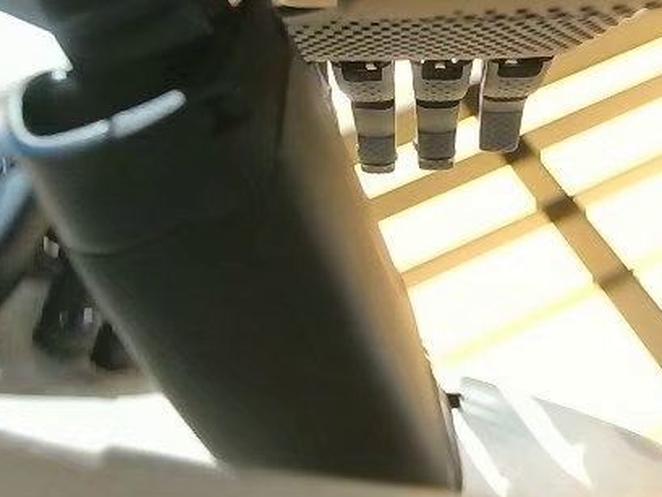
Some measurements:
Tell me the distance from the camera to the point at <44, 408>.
approximately 20.5 cm
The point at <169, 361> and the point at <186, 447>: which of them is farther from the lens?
the point at <186, 447>
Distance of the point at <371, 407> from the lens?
approximately 7.0 cm
